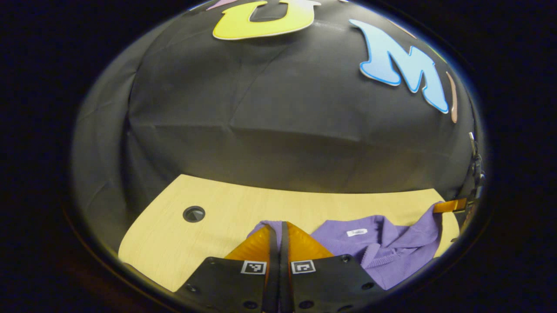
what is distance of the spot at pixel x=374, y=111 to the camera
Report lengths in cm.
approx. 28.8 cm
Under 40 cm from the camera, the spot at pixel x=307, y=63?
yes
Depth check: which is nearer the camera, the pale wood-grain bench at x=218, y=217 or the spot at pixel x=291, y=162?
the pale wood-grain bench at x=218, y=217
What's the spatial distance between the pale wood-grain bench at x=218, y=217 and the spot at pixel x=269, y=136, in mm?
approx. 265 mm
